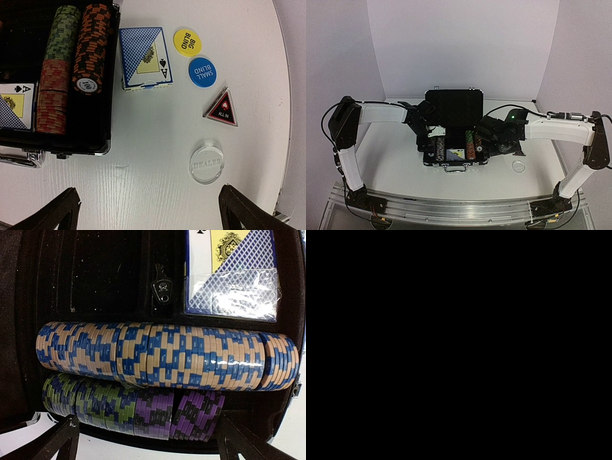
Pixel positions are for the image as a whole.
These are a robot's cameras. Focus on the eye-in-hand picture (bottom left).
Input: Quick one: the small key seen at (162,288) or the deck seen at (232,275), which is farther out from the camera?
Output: The small key.
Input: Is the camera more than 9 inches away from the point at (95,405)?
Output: No.
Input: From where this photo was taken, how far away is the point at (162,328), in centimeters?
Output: 9.3 centimeters.
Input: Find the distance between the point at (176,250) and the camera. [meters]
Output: 0.100 meters.
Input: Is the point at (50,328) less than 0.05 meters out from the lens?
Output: No.
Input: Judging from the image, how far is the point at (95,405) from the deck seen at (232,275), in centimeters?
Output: 12.3 centimeters.
